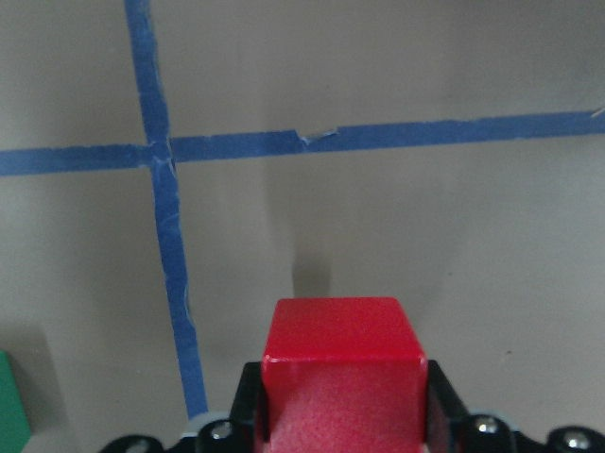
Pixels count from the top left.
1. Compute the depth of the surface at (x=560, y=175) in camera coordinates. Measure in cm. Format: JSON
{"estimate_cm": 19}
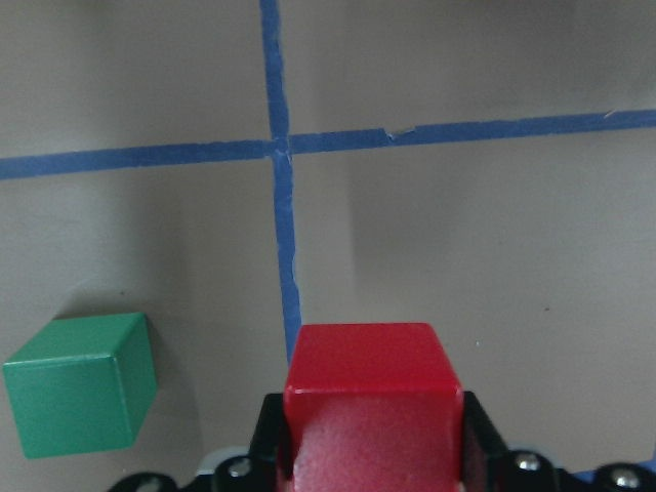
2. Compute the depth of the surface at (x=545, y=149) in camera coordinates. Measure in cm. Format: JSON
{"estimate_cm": 26}
